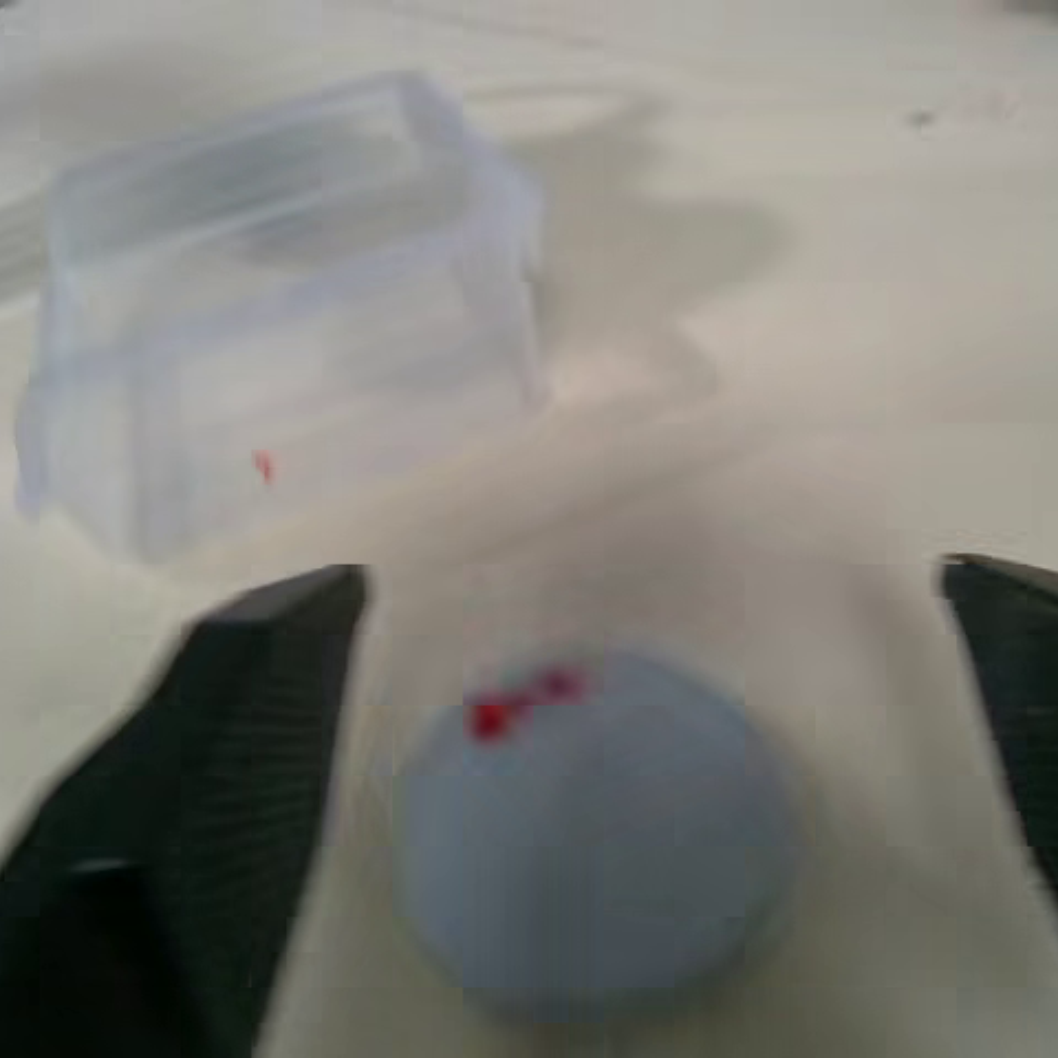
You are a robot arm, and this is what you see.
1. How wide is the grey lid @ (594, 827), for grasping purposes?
Around 4.6 cm
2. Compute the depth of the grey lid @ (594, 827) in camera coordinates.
Around 9.4 cm
